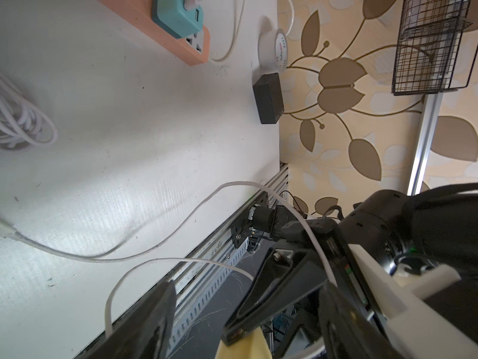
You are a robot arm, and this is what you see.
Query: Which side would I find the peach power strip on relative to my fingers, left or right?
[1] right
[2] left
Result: 2
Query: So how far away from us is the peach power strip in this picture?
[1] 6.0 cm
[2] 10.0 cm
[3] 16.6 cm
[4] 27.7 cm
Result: 4
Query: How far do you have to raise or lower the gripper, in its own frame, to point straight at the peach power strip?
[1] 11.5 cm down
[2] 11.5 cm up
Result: 2
